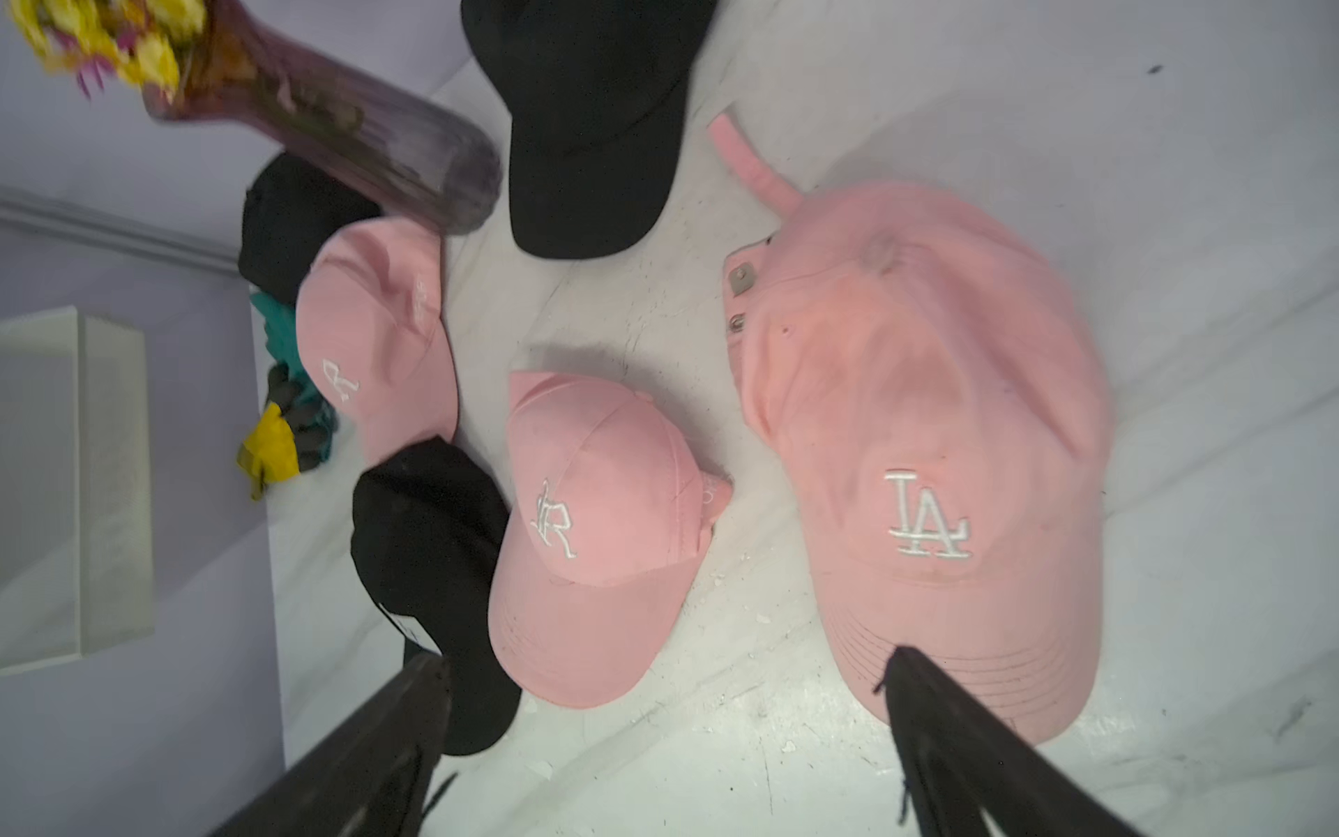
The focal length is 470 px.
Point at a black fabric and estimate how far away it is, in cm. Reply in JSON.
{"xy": [429, 510], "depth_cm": 40.2}
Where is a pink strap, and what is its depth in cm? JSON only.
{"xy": [736, 152], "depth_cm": 33.1}
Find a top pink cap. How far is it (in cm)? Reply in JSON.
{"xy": [374, 347], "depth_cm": 45.1}
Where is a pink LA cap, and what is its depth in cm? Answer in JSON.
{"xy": [607, 542], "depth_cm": 29.4}
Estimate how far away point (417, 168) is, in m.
0.401
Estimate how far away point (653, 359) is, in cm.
36.1
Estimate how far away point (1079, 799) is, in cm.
5.9
